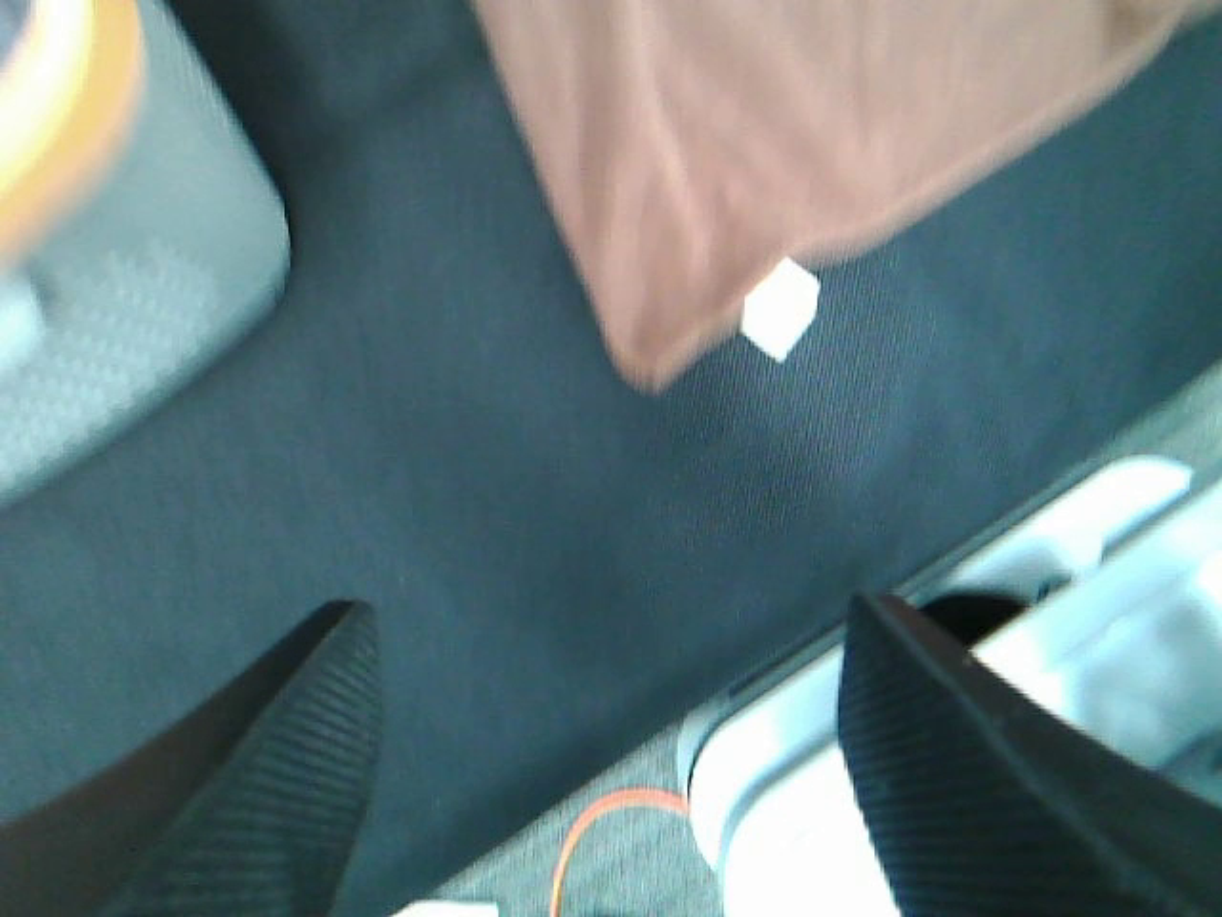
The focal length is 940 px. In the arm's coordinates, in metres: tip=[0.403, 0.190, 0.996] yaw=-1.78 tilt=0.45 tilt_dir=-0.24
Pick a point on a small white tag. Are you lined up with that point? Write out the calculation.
Small white tag: at (783, 304)
Spot straight below the gripper: (584, 553)
Error right in the image ≈ 0.081 m
Error up in the image ≈ 0.103 m
Image right, in the arm's axes = (cos(yaw), sin(yaw)) = (cos(-1.78), sin(-1.78)) = (-0.208, -0.978)
Image up, in the arm's axes = (-sin(yaw), cos(yaw)) = (0.978, -0.208)
Move = error right × image right + error up × image up = 0.081 × (-0.208, -0.978) + 0.103 × (0.978, -0.208) = (0.084, -0.101) m
Target = tip + move = (0.403, 0.190) + (0.084, -0.101) = (0.487, 0.089) m
Length of the move = √(0.084² + (-0.101)²) = 0.131 m
Lined up (within 0.02 m)? 0.131 ≥ 0.02, so no
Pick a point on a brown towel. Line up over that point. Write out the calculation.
Brown towel: at (715, 138)
Spot straight below the gripper: (584, 553)
Error right in the image ≈ 0.053 m
Error up in the image ≈ 0.175 m
Image right, in the arm's axes = (cos(yaw), sin(yaw)) = (cos(-1.78), sin(-1.78)) = (-0.208, -0.978)
Image up, in the arm's axes = (-sin(yaw), cos(yaw)) = (0.978, -0.208)
Move = error right × image right + error up × image up = 0.053 × (-0.208, -0.978) + 0.175 × (0.978, -0.208) = (0.160, -0.088) m
Target = tip + move = (0.403, 0.190) + (0.160, -0.088) = (0.563, 0.102) m
Length of the move = √(0.160² + (-0.088)²) = 0.183 m
Already lined up (within 0.02 m)? 0.183 ≥ 0.02, so no
